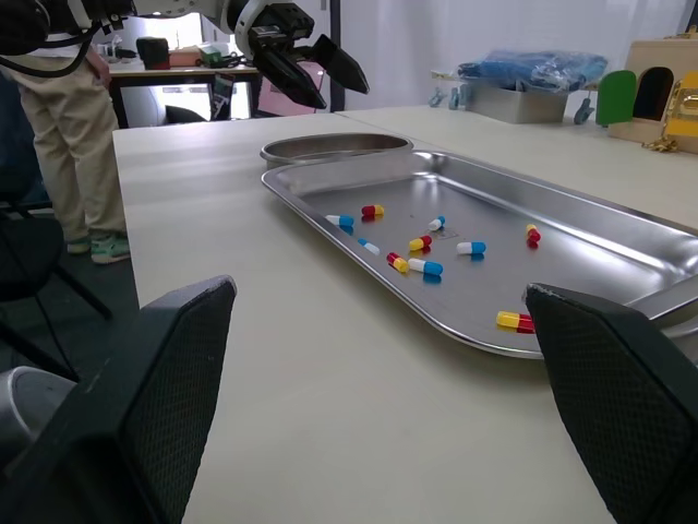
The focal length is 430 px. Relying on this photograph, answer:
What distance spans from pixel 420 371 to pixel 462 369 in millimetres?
20

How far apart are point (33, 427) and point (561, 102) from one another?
2.801 ft

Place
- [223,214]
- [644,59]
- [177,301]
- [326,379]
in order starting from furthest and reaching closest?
[644,59]
[223,214]
[326,379]
[177,301]

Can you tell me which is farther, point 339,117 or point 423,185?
point 339,117

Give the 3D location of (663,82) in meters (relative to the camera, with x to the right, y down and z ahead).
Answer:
(0.448, -0.256, 0.582)

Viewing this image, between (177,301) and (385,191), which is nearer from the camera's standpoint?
(177,301)

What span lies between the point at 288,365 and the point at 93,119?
1.788m

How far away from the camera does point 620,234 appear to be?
297 millimetres

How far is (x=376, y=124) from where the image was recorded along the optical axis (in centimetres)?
74.0

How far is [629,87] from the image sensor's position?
599 millimetres

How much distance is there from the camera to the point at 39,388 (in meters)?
0.356

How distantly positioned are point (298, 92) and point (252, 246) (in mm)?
215

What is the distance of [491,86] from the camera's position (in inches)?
31.49

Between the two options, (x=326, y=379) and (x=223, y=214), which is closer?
(x=326, y=379)

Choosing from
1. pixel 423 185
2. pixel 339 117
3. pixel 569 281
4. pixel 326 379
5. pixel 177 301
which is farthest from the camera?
pixel 339 117

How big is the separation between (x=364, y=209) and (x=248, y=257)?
111 mm

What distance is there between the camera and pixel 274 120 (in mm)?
763

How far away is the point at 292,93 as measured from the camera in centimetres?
44.9

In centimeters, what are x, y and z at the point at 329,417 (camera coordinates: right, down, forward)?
(-0.6, 6.1, 16.9)

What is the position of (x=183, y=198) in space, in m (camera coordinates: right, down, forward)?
(-0.156, -0.064, 0.408)

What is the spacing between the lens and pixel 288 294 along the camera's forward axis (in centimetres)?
25.2

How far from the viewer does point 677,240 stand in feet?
0.880

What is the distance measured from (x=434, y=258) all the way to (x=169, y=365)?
243 mm
